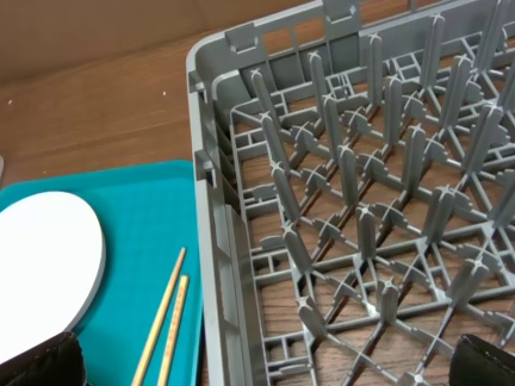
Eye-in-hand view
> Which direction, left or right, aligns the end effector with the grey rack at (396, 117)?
Right.
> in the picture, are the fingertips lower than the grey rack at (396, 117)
Yes.
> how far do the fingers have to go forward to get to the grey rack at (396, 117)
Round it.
27 centimetres.
